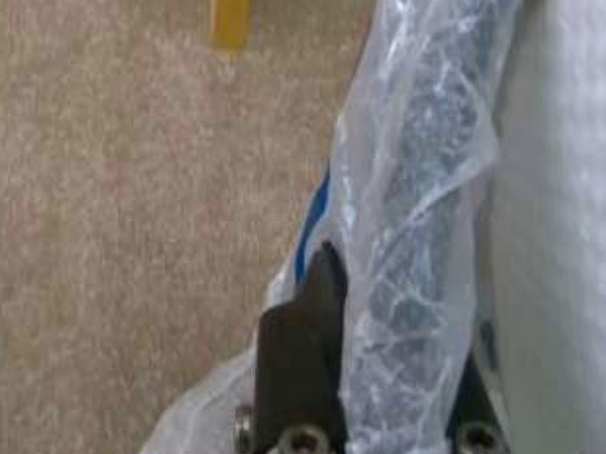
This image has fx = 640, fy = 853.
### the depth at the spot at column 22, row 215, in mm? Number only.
396

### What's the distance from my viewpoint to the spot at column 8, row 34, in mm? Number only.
458

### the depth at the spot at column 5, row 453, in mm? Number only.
331

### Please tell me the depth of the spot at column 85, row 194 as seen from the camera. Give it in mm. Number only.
412

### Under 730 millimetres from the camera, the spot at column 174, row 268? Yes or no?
Yes

